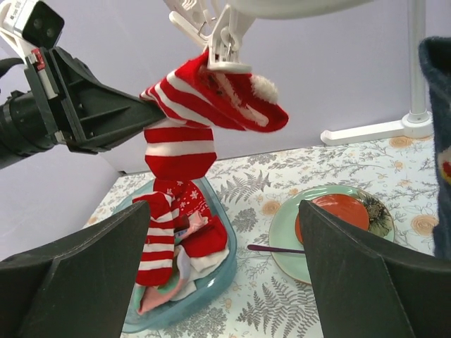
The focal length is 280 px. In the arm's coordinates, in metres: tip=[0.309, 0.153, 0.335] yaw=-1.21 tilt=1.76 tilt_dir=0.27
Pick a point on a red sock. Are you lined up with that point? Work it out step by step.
Red sock: pixel (208, 241)
Going straight down, the gripper lands: below the picture
Error right in the picture ≈ -0.171 m
Error up in the picture ≈ 0.238 m
Picture right, in the arm's axes = (cos(yaw), sin(yaw)) = (cos(-1.21), sin(-1.21)) = (0.353, -0.936)
Picture up, in the arm's axes = (-sin(yaw), cos(yaw)) = (0.936, 0.353)
Move = error right · picture right + error up · picture up = -0.171 · (0.353, -0.936) + 0.238 · (0.936, 0.353) = (0.162, 0.244) m
Target = tip + move = (0.309, 0.153) + (0.162, 0.244) = (0.471, 0.397) m
Length of the move = √(0.162² + 0.244²) = 0.293 m
Lined up (within 0.02 m)? 0.293 ≥ 0.02, so no
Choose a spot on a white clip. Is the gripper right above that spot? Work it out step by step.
White clip: pixel (234, 24)
Going straight down, the gripper lands: below the picture
Error right in the picture ≈ 0.037 m
Error up in the picture ≈ 0.068 m
Picture right, in the arm's axes = (cos(yaw), sin(yaw)) = (cos(-1.21), sin(-1.21)) = (0.353, -0.936)
Picture up, in the arm's axes = (-sin(yaw), cos(yaw)) = (0.936, 0.353)
Move = error right · picture right + error up · picture up = 0.037 · (0.353, -0.936) + 0.068 · (0.936, 0.353) = (0.077, -0.011) m
Target = tip + move = (0.309, 0.153) + (0.077, -0.011) = (0.386, 0.142) m
Length of the move = √(0.077² + (-0.011)²) = 0.078 m
Lined up (within 0.02 m)? 0.078 ≥ 0.02, so no
